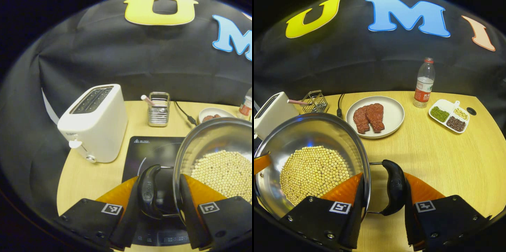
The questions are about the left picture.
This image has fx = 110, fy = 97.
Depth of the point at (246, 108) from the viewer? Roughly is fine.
roughly 29 cm
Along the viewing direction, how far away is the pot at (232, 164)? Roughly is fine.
roughly 14 cm
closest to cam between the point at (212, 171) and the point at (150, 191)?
the point at (150, 191)
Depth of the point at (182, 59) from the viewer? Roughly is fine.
roughly 37 cm
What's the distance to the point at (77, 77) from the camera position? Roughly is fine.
roughly 51 cm
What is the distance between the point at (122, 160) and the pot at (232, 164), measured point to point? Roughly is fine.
roughly 30 cm
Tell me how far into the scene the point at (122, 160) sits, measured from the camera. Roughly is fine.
roughly 34 cm
